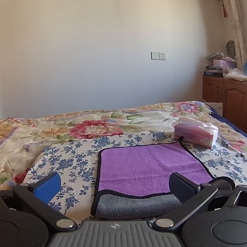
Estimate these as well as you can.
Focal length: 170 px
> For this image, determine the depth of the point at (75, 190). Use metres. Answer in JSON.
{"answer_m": 0.349}
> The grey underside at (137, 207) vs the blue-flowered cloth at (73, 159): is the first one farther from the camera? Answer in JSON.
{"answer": false}
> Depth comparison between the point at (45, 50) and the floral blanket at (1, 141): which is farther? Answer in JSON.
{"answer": "point at (45, 50)"}
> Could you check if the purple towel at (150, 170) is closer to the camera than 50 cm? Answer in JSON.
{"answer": true}
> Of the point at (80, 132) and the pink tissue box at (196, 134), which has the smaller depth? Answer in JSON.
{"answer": "pink tissue box at (196, 134)"}
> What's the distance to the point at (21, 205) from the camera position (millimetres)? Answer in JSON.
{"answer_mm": 74}
